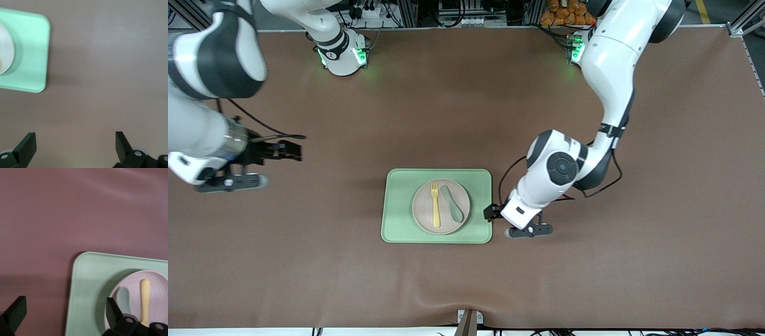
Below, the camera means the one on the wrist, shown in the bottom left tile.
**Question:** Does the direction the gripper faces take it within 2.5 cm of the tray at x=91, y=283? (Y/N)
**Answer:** N

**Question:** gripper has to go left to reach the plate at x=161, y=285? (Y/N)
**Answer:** N

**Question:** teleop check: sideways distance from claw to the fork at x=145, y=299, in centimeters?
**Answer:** Probably 18 cm to the right.

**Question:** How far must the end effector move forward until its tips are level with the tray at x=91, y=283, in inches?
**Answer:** That'd be 5 in.

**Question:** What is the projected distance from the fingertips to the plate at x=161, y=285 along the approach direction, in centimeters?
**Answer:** Approximately 17 cm.

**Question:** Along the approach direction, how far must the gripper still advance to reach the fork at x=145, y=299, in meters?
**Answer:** Close to 0.16 m.

